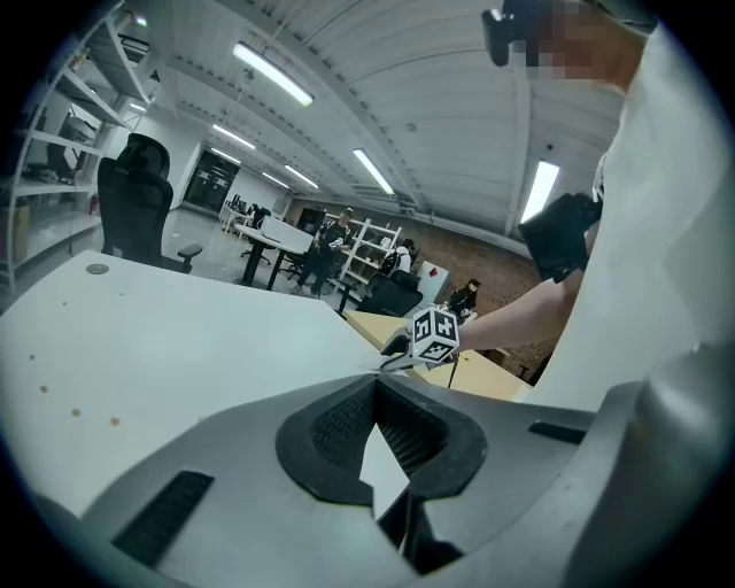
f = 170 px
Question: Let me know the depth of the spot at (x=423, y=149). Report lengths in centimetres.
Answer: 213 centimetres

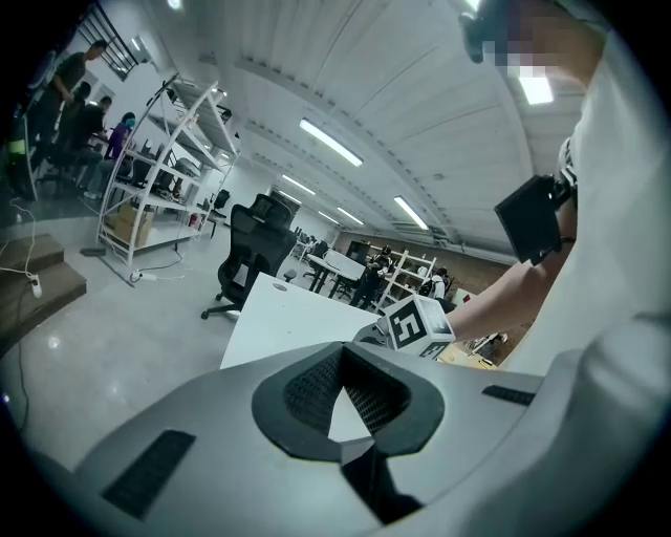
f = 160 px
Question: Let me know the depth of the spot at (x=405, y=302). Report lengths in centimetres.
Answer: 21 centimetres

